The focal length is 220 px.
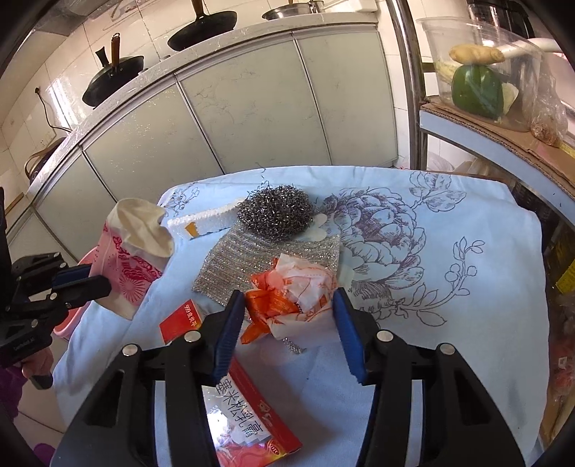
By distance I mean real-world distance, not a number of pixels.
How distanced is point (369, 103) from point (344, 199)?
79.6 cm

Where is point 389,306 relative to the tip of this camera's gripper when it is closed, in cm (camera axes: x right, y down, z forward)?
(6.9, 1.2, 0.8)

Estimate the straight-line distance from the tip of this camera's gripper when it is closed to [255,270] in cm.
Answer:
6.4

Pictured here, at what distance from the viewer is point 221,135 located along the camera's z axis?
2.113 feet

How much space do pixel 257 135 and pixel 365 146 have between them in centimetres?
47.6

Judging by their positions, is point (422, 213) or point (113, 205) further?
point (113, 205)

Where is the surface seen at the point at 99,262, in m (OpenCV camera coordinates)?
(-0.132, 0.018, 0.113)

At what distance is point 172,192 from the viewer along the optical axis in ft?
1.13

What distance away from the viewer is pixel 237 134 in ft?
2.17

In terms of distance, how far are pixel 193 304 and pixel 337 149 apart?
83.3 centimetres

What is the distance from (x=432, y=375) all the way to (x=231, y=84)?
757 millimetres

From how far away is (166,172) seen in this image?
0.64 meters

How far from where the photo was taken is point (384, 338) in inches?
2.90

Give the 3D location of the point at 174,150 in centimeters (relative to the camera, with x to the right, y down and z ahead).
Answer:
(-36.9, -28.0, 60.9)

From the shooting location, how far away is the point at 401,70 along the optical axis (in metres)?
0.61

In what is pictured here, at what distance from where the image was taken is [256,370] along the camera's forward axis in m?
0.13

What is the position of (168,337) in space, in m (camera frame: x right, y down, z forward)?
(-0.094, 0.078, 0.142)

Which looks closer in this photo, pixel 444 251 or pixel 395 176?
pixel 444 251

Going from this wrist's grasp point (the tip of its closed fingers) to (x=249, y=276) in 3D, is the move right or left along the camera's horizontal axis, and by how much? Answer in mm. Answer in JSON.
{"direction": "left", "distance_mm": 34}

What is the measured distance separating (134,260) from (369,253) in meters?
0.17

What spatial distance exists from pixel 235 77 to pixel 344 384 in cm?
75.2

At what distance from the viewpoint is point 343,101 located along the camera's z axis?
70.7 cm

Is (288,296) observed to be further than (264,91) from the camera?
No

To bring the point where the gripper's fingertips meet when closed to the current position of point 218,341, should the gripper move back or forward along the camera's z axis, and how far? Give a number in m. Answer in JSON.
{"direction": "back", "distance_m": 0.053}

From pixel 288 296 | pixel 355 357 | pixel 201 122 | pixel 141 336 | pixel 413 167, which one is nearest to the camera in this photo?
pixel 355 357

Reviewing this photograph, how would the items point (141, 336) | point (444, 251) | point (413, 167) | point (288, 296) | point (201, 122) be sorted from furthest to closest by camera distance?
point (201, 122)
point (413, 167)
point (141, 336)
point (444, 251)
point (288, 296)

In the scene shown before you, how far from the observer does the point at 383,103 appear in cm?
76.0
